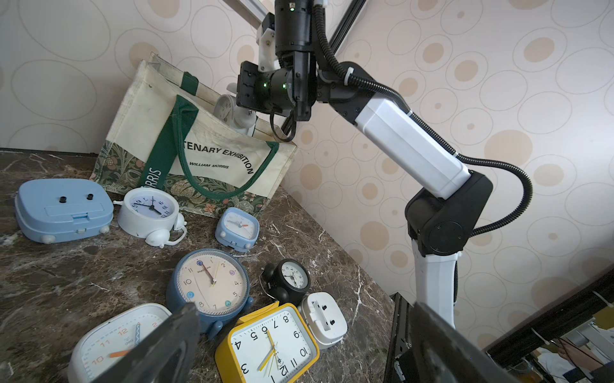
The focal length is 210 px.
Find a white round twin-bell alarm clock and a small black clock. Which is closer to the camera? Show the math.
White round twin-bell alarm clock: pixel (150, 216), depth ≈ 38.2 cm
Small black clock: pixel (286, 278), depth ≈ 44.8 cm
Compare the depths: 38.2 < 44.8
Closer: white round twin-bell alarm clock
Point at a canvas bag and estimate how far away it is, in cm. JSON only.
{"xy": [222, 169], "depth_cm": 45.8}
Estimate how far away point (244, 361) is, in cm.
29.3
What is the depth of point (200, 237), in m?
0.447
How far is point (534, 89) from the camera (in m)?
0.582
